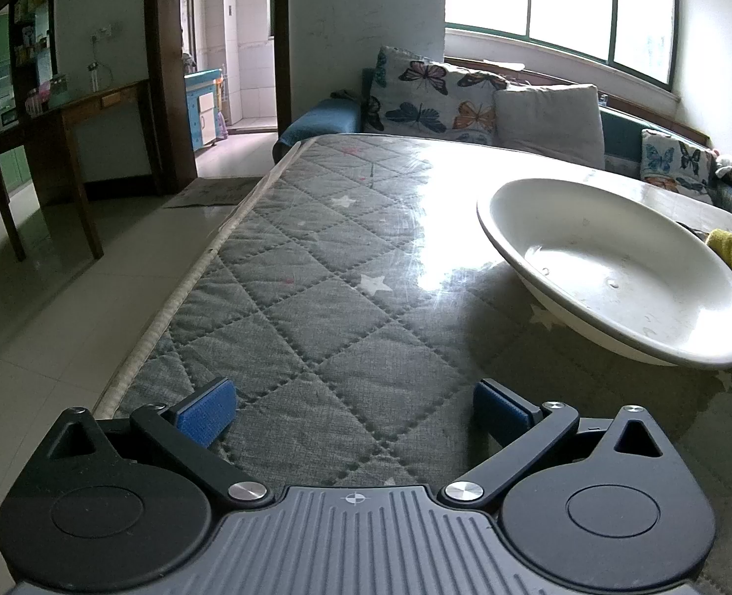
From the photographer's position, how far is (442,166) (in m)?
0.402

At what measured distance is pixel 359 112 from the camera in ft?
4.608

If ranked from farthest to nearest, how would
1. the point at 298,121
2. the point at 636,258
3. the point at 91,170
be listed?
the point at 91,170
the point at 298,121
the point at 636,258

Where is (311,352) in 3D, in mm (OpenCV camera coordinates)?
(-26, 26, 175)

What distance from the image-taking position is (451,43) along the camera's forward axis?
192.0cm

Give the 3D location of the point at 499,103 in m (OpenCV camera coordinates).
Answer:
(0.580, -0.832, 1.352)

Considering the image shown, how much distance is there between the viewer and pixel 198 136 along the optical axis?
2559 millimetres

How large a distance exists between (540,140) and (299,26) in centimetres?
129.1

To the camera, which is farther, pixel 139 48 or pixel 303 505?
pixel 139 48

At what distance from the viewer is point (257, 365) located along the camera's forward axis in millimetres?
167

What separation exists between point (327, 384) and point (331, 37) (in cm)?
189.5

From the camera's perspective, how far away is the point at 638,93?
6.131 feet

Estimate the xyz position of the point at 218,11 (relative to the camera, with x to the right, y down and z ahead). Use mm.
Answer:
(-1550, -3065, 2806)

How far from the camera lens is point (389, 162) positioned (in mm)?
407

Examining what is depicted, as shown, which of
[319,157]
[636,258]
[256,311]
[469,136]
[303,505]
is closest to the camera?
[303,505]

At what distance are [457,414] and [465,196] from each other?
244mm

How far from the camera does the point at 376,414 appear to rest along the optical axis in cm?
14.8

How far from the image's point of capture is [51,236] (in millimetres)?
1643

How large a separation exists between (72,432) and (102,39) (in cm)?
263.4

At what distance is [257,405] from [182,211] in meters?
1.969

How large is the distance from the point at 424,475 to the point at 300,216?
222 mm

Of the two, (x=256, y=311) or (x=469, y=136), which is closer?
(x=256, y=311)

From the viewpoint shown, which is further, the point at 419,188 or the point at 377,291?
the point at 419,188
